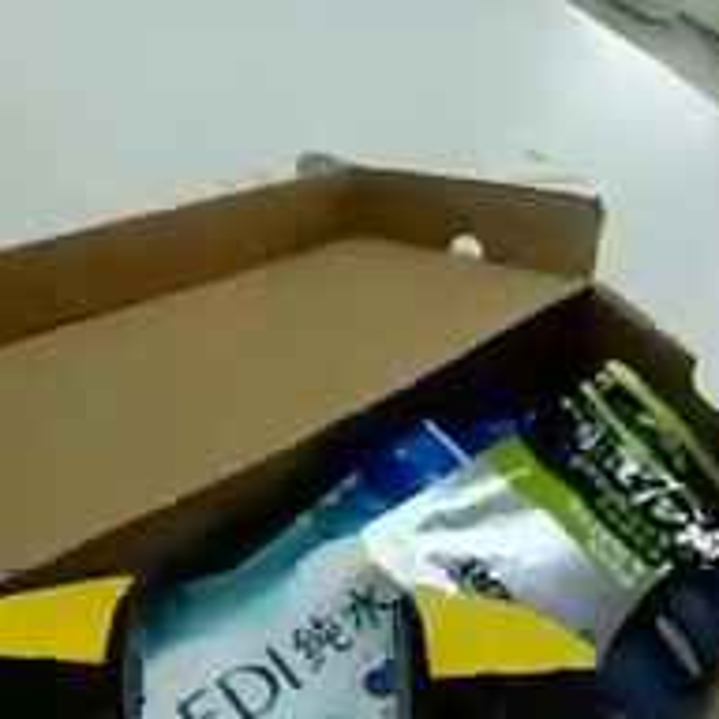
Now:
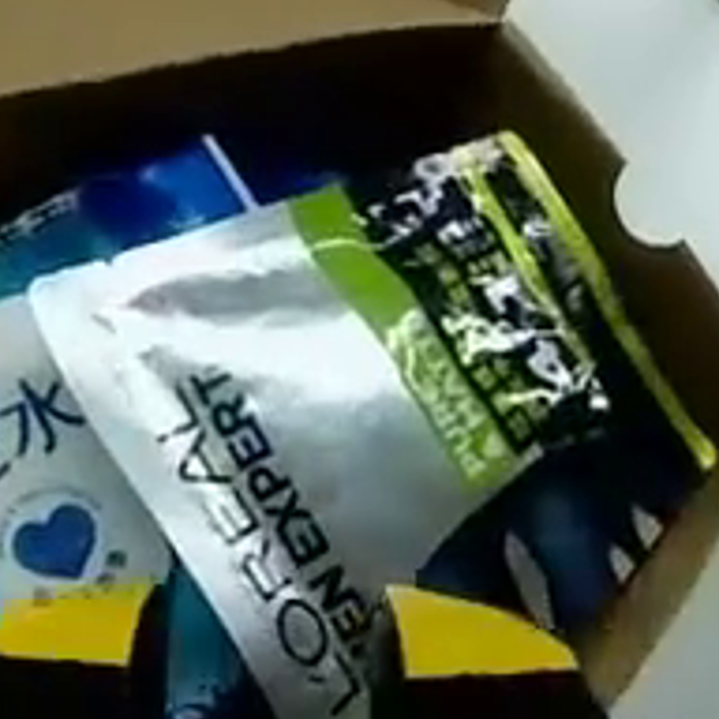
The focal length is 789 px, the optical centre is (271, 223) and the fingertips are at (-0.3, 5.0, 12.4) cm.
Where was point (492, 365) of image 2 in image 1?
[630, 519]
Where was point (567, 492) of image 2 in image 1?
[694, 585]
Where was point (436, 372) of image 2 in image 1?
[595, 532]
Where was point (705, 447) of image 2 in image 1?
out of view
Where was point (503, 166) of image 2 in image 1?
[614, 385]
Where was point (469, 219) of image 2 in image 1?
[598, 430]
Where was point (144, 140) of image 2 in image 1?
[389, 430]
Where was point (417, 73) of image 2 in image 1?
[544, 332]
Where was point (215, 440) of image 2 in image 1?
[477, 597]
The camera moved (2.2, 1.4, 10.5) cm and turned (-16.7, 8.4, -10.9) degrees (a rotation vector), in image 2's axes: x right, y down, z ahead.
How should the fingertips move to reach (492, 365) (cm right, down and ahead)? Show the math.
In image 1: (630, 519)
Lens distortion: too large to triangulate
Depth ~ 17.0 cm
Right of the camera ~ 5.0 cm
Down from the camera ~ 3.2 cm
Offset = (right, down, depth) - fingertips = (5.0, 3.2, 17.0) - (-0.3, 5.0, 12.4) = (5.3, -1.8, 4.6) cm
Would the fingertips close on that exact spot? no
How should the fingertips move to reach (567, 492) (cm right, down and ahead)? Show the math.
In image 1: (694, 585)
Lens distortion: too large to triangulate
Depth ~ 16.2 cm
Right of the camera ~ 6.7 cm
Down from the camera ~ 6.1 cm
Offset = (right, down, depth) - fingertips = (6.7, 6.1, 16.2) - (-0.3, 5.0, 12.4) = (7.0, 1.1, 3.8) cm
Would the fingertips close on that exact spot? no
